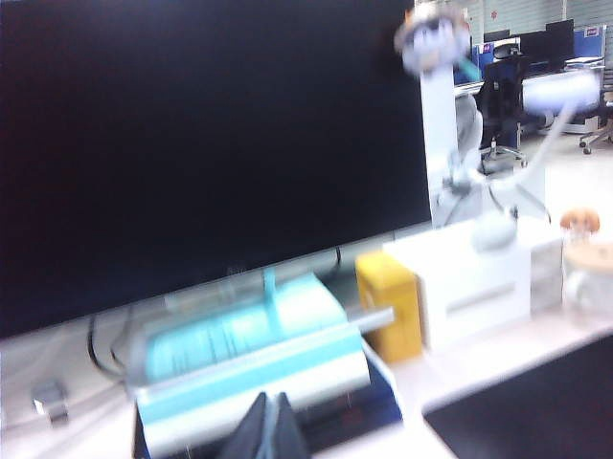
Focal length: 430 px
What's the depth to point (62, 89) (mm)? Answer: 408 millimetres
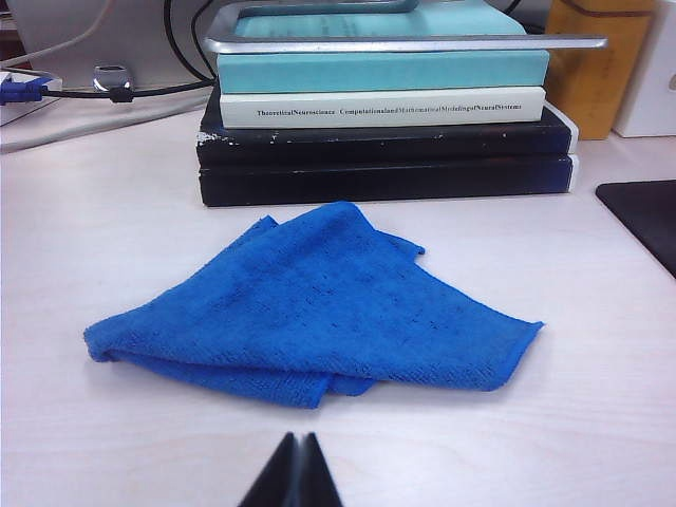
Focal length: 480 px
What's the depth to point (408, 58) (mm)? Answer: 366 millimetres
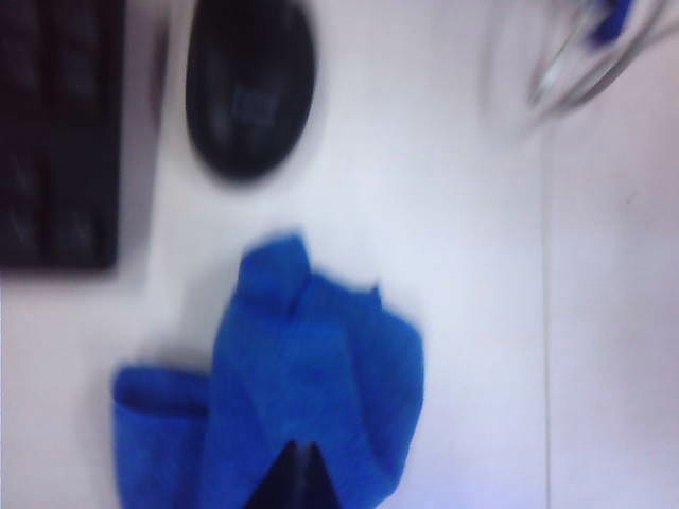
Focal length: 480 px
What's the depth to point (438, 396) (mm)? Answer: 303 millimetres
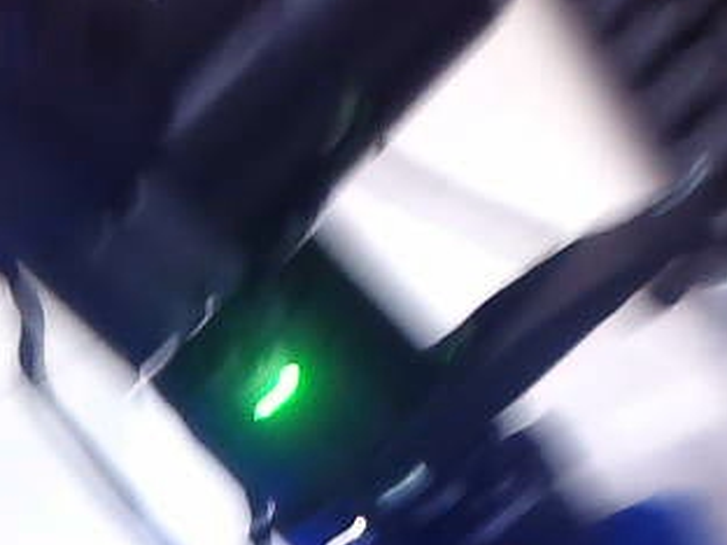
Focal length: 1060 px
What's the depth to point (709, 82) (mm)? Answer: 322 millimetres
